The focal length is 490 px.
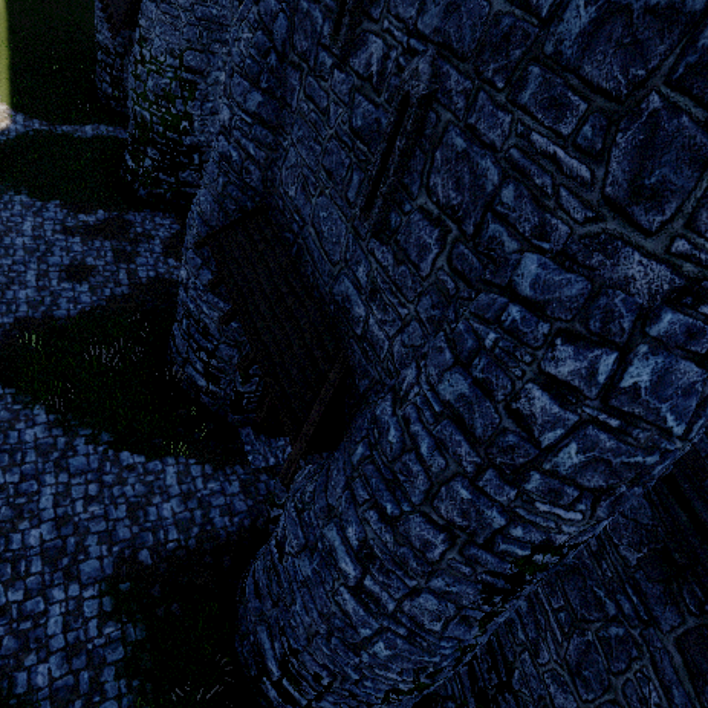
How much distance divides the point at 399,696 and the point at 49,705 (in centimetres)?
633

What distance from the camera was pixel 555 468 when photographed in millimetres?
4493

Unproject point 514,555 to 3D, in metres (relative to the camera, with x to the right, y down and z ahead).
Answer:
(1.74, 2.21, 5.28)

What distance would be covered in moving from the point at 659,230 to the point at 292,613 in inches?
298

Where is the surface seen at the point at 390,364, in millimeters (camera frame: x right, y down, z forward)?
(498, 178, 6885)

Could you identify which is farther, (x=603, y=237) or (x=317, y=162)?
(x=317, y=162)

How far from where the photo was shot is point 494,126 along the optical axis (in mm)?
5043

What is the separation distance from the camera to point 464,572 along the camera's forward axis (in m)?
5.64

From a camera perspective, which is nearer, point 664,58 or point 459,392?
point 664,58

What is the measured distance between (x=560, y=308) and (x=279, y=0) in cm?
779

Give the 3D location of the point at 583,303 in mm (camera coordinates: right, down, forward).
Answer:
(1908, -401, 4254)

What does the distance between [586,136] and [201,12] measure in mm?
17957

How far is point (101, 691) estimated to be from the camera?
8500 millimetres

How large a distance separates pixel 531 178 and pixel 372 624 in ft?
18.9

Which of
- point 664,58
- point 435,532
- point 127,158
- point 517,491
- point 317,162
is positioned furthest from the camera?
point 127,158

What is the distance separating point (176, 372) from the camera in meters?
14.2

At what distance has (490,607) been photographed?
19.3ft

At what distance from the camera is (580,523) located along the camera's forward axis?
494cm

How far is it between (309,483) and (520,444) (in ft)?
14.4

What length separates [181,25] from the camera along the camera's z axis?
57.0 ft

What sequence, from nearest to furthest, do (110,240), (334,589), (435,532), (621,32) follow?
(621,32) → (435,532) → (334,589) → (110,240)

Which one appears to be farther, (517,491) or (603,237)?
(517,491)

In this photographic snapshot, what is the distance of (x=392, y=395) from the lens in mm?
6557
